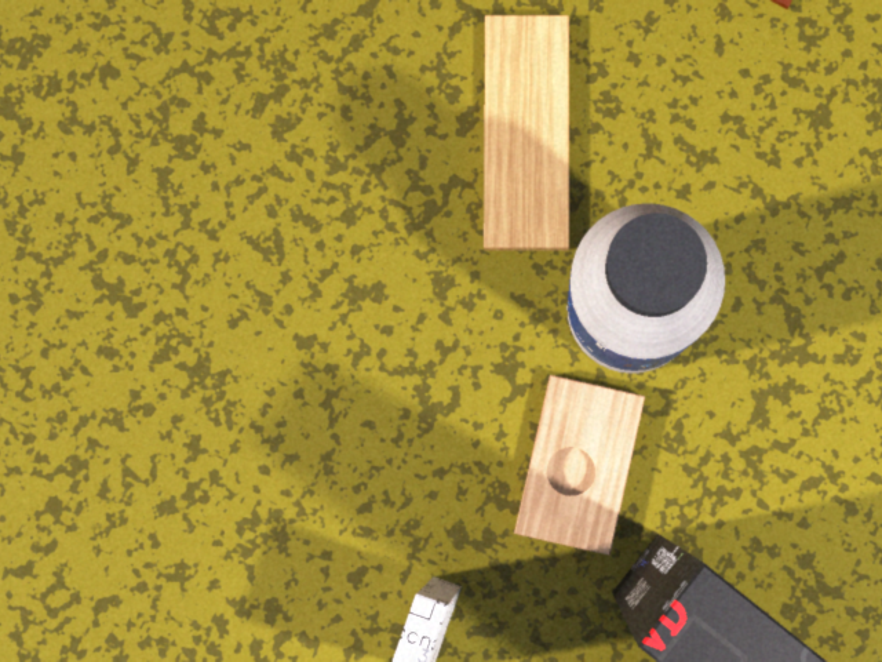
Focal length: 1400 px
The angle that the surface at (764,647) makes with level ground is 0°.
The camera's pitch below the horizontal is 83°.
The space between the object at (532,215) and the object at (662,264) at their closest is 8 millimetres.
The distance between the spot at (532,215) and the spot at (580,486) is 104 millimetres.
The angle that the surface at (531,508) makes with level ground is 0°.
